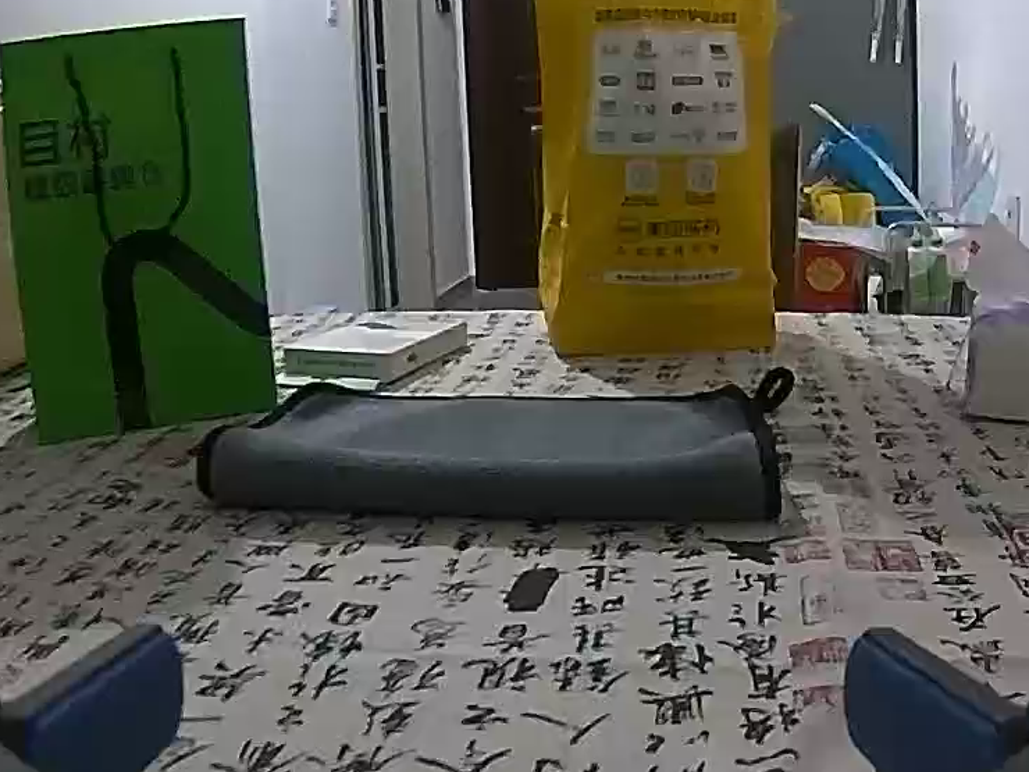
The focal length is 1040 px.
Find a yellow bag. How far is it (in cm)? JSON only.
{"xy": [650, 45], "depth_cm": 72.9}
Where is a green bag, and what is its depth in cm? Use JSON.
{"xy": [132, 189], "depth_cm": 64.5}
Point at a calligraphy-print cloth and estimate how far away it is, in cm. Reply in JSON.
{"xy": [426, 717], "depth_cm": 33.9}
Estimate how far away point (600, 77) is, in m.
0.75
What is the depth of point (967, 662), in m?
0.35
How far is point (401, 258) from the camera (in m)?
4.56
